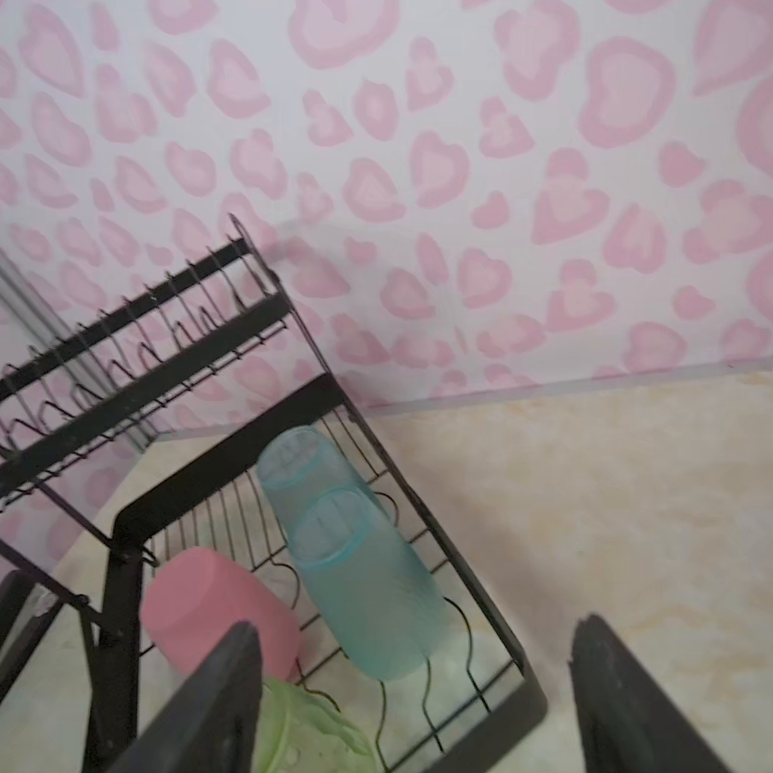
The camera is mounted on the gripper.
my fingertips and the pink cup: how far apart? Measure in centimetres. approx. 29.2 cm
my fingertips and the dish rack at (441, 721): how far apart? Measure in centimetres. approx. 27.6 cm
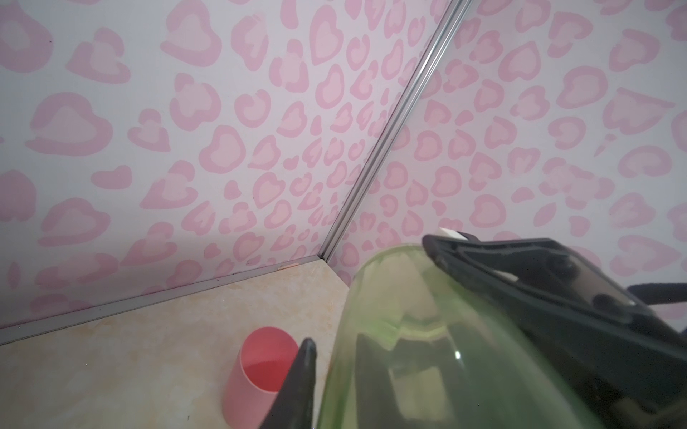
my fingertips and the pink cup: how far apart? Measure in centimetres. approx. 29.0 cm
